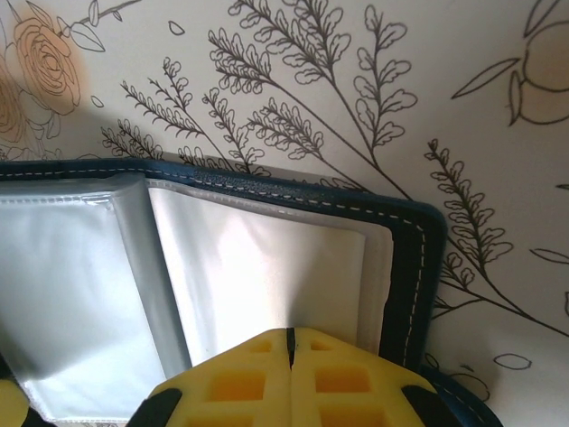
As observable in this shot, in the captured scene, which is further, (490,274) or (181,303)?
(181,303)

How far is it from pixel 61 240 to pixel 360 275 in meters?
0.078

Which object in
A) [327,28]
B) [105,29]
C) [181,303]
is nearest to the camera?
[327,28]

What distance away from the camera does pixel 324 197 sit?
7.3 cm

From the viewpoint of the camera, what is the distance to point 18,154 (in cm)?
13.2

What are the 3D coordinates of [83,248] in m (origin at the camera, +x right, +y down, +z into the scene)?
(-0.054, 0.009, 0.094)

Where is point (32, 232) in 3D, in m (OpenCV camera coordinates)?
(-0.068, 0.005, 0.094)

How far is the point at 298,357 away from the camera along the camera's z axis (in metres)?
0.073

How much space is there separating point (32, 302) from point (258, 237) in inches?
3.03

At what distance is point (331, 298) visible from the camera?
83 mm

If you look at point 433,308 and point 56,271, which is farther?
point 56,271

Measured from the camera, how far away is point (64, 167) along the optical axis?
10.3 centimetres

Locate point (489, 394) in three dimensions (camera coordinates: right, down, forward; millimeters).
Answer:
(46, 40, 78)

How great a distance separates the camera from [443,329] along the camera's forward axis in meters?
0.076

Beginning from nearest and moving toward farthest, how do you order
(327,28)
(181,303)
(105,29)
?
(327,28) < (105,29) < (181,303)

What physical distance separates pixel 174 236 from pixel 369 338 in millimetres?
57

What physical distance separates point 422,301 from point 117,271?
7.8 cm

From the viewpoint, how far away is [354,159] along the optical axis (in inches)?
2.69

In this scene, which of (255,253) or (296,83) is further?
(255,253)

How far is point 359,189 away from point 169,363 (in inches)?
3.43

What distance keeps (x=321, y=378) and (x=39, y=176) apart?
0.319 feet

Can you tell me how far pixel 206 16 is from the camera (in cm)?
7.0

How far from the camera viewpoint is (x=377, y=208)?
6.9 cm
